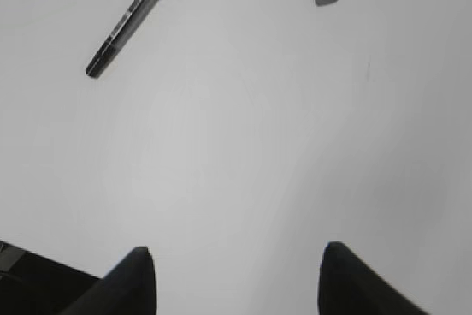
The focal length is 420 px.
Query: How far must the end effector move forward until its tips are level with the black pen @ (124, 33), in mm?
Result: 212 millimeters
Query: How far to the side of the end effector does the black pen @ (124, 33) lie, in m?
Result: 0.075 meters left
